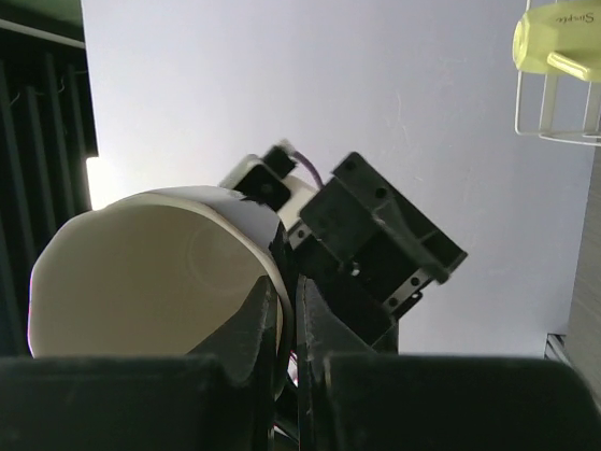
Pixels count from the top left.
The z-distance from the camera to the spot at 464,80 is 72.2 cm.
Looking at the spot at 206,277 and the spot at 282,323, the one further back is the spot at 206,277.
Of the spot at 382,254 and the spot at 169,39, the camera is farther from the spot at 169,39.
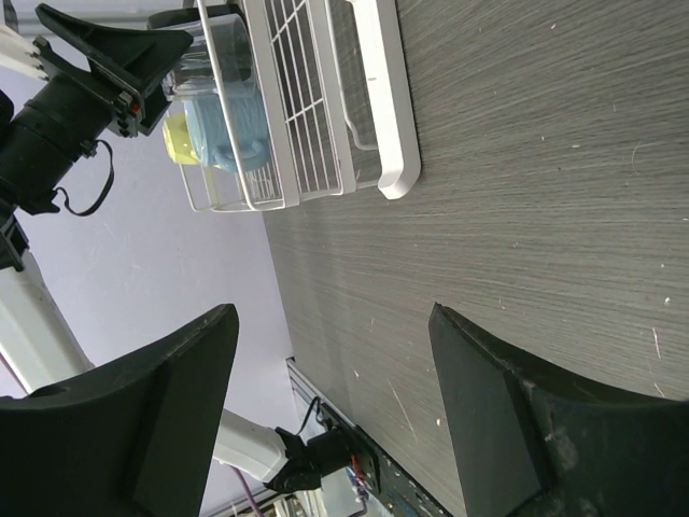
The z-distance from the camera to the spot at 567,155 is 23.3 cm.
Looking at the spot at 445,322 and the spot at 212,239, the one further back is the spot at 212,239.
Of the spot at 509,369 and the spot at 162,274, the camera is farther from the spot at 162,274.
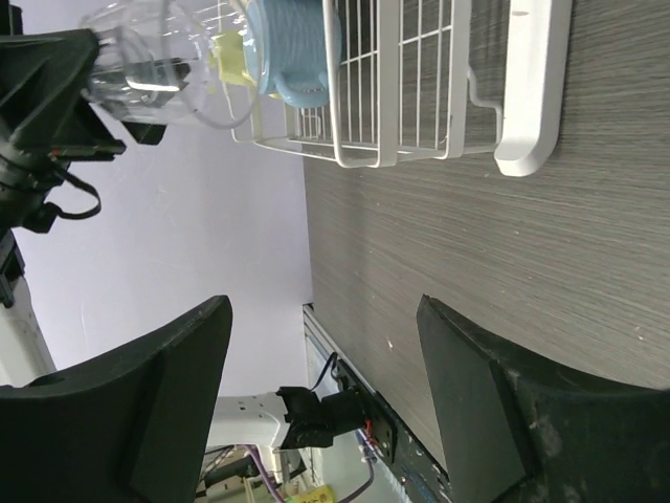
The z-distance from the camera to the spot at 459,203 is 37.3 cm.
Looking at the spot at 306,212 and the spot at 612,50, the one further back is the spot at 306,212.
Of the spot at 446,102 and the spot at 306,416, the camera is farther from the spot at 306,416.
